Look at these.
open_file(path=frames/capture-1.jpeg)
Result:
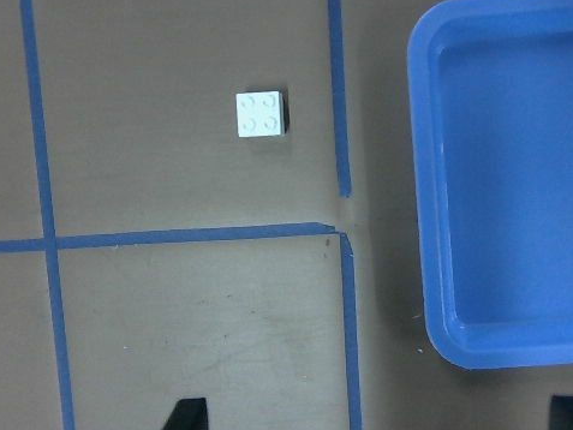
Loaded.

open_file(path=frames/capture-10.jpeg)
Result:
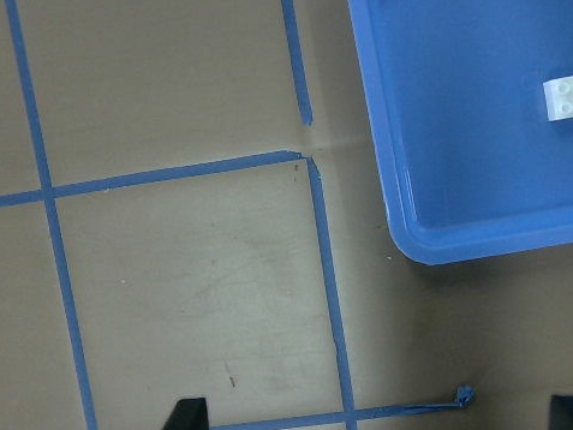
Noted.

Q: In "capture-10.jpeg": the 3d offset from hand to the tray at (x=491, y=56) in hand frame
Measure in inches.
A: 4.6 inches right, 5.8 inches up and 12.6 inches forward
